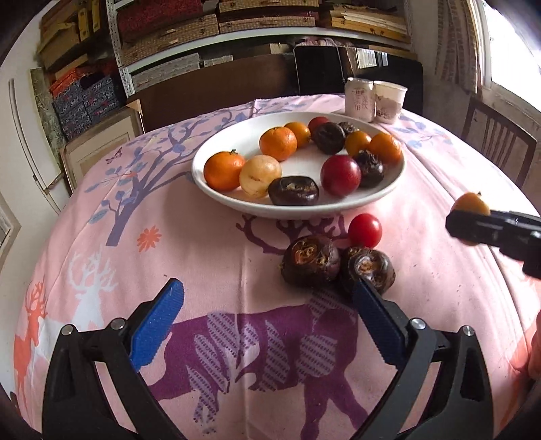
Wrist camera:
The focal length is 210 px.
### Using screen coordinates where y increases downward, is the dy needed to move a cursor from the paper cup to the dark wrinkled fruit @ (310, 263) negative or positive?
positive

### To focus on the dark wrinkled fruit @ (310, 263) instead of the dark chestnut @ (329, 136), should a photographer set the lens nearer or farther?
nearer

### Would `dist(the small orange fruit @ (279, 141)) < dist(the dark wrinkled fruit @ (310, 263))` evaluate to true, with dist measured from the camera?
no

### If the paper cup and the small orange fruit @ (279, 141) swapped places, on which side of the paper cup would the small orange fruit @ (279, 141) then be in the image, right or left?
right

### After rotating the image a quarter turn to the left, would the paper cup sit below or above the small orange fruit @ (279, 141)?
above

